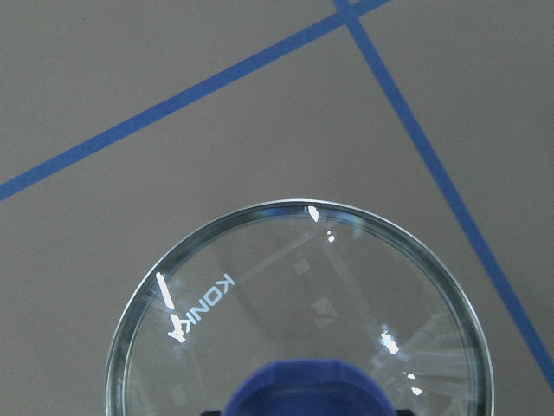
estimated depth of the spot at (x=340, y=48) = 28.3 centimetres
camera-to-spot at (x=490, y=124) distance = 28.3 centimetres
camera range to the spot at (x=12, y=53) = 27.9 centimetres
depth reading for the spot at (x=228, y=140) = 27.9 centimetres
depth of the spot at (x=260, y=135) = 27.9 centimetres
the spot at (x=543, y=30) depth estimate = 28.6 centimetres
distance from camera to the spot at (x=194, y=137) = 27.9 centimetres
